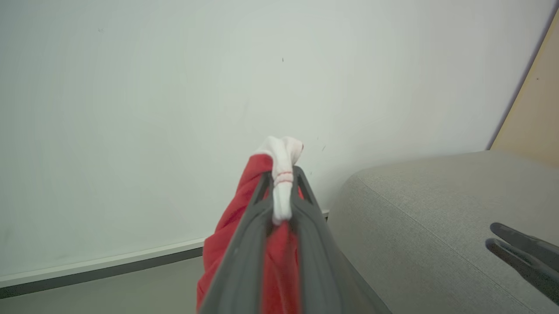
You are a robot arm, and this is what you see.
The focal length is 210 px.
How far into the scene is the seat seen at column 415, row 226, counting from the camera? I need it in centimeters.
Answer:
around 44.8 centimetres
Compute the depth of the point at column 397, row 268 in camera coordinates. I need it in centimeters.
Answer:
around 45.6 centimetres
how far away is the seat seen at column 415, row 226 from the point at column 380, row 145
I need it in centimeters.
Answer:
around 41.1 centimetres
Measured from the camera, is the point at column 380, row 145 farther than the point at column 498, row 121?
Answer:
no
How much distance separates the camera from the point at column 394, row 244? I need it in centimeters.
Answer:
around 46.7 centimetres
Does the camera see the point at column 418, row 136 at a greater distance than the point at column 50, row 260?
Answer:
yes
